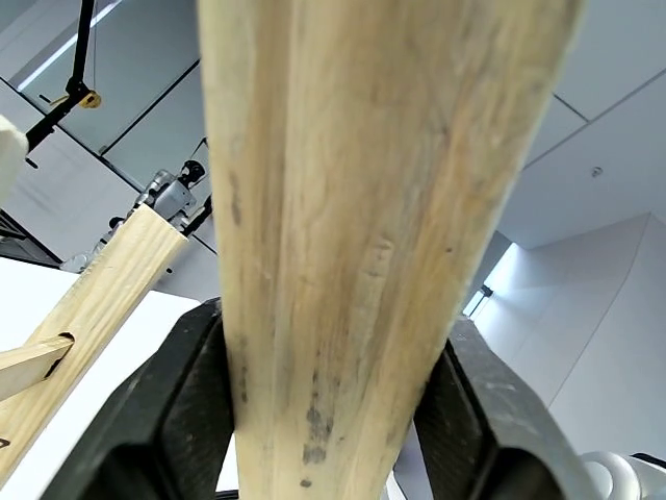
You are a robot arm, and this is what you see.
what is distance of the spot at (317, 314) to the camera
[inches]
2 in
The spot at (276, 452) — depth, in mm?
76 mm
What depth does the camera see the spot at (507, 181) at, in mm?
48 mm
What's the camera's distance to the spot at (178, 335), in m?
0.07 m
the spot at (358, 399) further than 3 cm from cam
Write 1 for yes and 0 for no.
1
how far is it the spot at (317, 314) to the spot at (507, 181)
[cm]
4 cm
